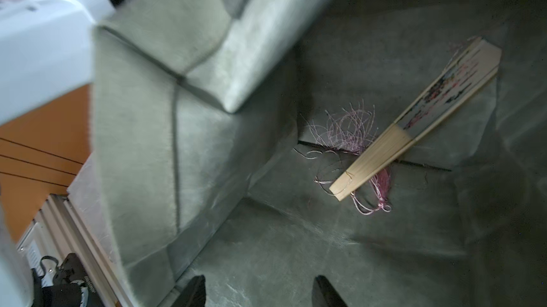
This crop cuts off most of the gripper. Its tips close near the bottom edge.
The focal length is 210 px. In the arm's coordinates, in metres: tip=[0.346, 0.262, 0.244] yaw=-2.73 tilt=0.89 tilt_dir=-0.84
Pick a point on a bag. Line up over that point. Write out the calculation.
Bag: at (290, 270)
Where the gripper would land: (309, 272)
Offset right in the image ≈ -0.017 m
Offset up in the image ≈ 0.001 m
Image right, in the arm's axes = (cos(yaw), sin(yaw)) = (cos(-2.73), sin(-2.73)) = (-0.916, -0.400)
Image up, in the arm's axes = (-sin(yaw), cos(yaw)) = (0.400, -0.916)
Move = offset right · image right + offset up · image up = -0.017 · (-0.916, -0.400) + 0.001 · (0.400, -0.916) = (0.016, 0.006) m
New position = tip + move = (0.346, 0.262) + (0.016, 0.006) = (0.362, 0.268) m
Length of the move = √(0.016² + 0.006²) = 0.017 m
Already lined up (within 0.02 m)? 0.017 < 0.02, so yes
